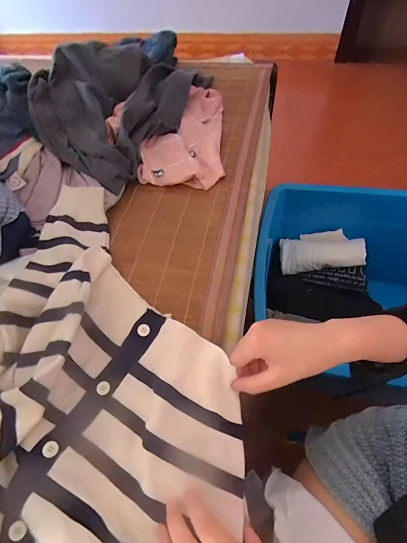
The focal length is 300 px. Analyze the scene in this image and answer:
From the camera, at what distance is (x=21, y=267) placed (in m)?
0.420

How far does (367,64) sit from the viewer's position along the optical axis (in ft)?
5.164

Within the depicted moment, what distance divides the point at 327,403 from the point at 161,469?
529 mm

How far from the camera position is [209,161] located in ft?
1.794

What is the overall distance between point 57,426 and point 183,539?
0.177 meters

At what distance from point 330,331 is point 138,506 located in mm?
266

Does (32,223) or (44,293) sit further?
(32,223)

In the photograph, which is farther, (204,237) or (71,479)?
(204,237)

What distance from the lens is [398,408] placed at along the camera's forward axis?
42.3cm

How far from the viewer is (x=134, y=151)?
20.63 inches

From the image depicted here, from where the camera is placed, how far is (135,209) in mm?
520

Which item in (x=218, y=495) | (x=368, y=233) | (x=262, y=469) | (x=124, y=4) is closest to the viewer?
(x=218, y=495)

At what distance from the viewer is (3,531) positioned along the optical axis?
282 mm

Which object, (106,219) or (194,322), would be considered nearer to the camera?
(194,322)

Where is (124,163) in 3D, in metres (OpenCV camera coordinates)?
(-0.140, -0.191, 0.522)

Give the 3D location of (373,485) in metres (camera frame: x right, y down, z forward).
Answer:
(0.199, 0.250, 0.346)

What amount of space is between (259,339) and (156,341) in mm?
127

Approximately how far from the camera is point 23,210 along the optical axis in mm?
478

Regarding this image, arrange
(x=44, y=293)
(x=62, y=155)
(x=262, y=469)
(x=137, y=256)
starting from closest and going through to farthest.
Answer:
1. (x=44, y=293)
2. (x=137, y=256)
3. (x=62, y=155)
4. (x=262, y=469)

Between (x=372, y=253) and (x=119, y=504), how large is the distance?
81.4cm

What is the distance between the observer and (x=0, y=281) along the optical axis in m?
0.406

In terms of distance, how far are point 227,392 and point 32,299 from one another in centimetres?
27.3

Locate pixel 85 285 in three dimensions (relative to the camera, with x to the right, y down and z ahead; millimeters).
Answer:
(-152, 18, 381)
